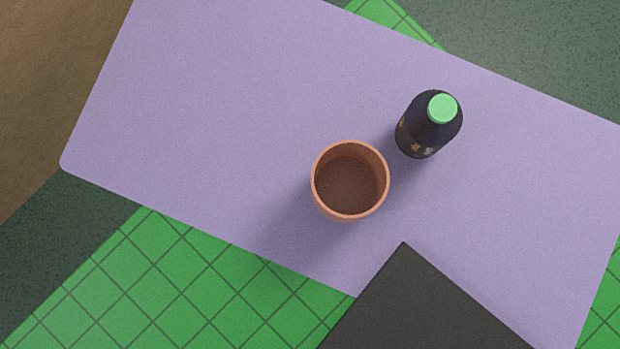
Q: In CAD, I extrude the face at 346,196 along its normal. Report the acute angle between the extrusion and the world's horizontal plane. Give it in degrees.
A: 90
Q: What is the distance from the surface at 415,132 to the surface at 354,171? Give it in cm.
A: 15
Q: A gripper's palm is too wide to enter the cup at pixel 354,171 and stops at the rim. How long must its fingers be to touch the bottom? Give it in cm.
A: 13
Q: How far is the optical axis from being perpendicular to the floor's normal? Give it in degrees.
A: 84
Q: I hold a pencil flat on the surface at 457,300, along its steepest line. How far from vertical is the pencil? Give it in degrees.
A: 90
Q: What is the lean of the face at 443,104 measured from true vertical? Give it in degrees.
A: 90
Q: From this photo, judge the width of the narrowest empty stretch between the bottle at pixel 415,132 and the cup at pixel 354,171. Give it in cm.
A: 4
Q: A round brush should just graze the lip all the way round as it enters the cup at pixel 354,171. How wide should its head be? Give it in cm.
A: 8
